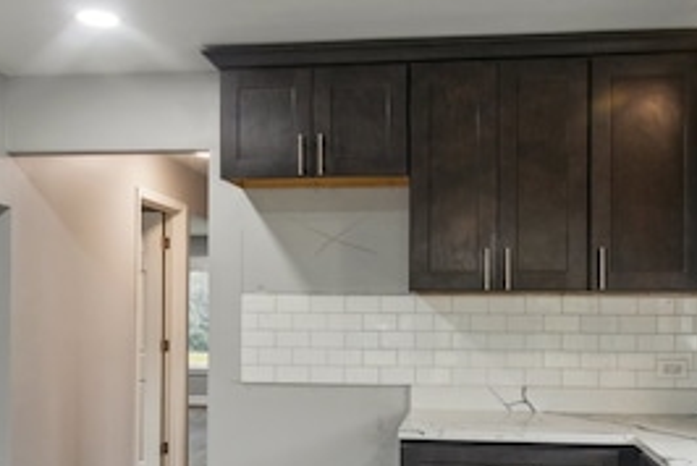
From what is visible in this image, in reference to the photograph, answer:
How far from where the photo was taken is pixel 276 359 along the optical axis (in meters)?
3.58

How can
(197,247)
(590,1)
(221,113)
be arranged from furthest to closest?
1. (197,247)
2. (221,113)
3. (590,1)

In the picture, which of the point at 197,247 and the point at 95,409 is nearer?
the point at 95,409

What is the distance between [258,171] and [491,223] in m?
0.99

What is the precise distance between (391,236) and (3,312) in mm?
1899

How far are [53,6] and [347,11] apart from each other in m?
1.06

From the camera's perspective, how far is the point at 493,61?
3.28 m

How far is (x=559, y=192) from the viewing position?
3.19 metres

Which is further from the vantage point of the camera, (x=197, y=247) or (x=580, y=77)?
(x=197, y=247)

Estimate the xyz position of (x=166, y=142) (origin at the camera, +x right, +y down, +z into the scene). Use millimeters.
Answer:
(-836, -401, 3789)

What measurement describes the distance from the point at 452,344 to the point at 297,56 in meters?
1.38

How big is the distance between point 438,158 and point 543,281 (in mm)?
654

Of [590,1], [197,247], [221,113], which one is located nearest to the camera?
[590,1]

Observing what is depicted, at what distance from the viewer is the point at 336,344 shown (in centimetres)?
354

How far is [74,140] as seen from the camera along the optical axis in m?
3.89

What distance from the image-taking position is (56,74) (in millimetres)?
3878

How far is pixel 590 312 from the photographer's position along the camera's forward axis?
3395 millimetres

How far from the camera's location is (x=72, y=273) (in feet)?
14.6

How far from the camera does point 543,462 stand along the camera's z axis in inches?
109

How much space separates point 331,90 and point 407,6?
528 mm

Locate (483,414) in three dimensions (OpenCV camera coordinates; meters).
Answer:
(0.58, 0.78, 3.29)

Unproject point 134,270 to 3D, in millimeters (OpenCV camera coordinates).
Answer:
(-1352, 259, 5119)

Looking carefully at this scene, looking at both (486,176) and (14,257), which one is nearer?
(486,176)
